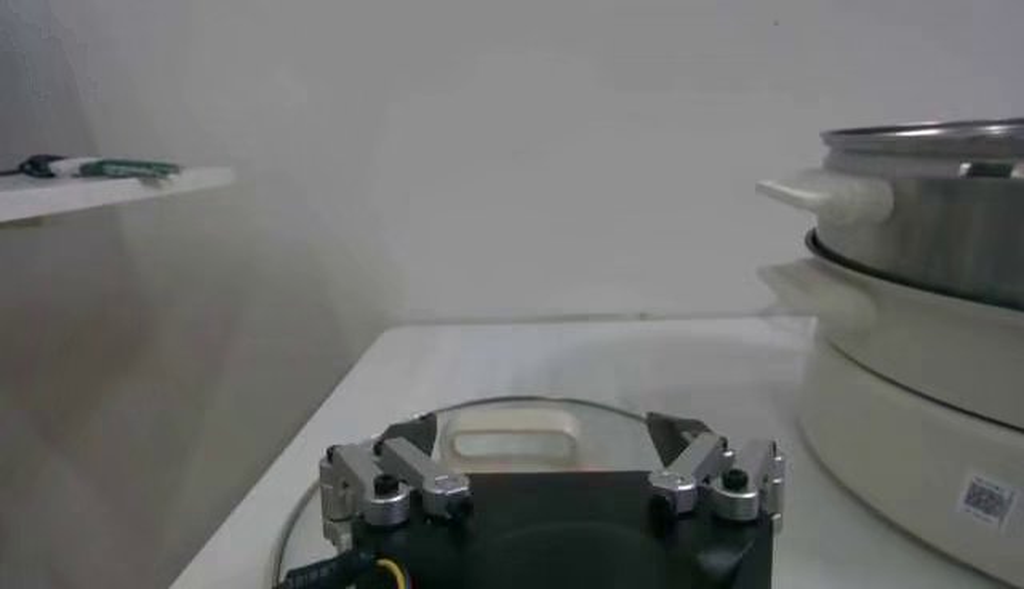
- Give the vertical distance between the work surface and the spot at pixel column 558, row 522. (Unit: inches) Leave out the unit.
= 5.5
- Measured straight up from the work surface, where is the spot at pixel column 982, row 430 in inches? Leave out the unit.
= 3.3
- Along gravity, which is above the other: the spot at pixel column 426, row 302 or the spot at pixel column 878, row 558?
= spot at pixel column 426, row 302
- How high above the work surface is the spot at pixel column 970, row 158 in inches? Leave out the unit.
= 8.1
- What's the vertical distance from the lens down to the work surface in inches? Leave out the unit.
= 8.9
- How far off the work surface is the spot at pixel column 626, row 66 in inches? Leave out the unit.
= 11.5
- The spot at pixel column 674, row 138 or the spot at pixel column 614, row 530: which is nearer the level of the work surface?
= spot at pixel column 614, row 530
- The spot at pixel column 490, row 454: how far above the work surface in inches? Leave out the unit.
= 1.5
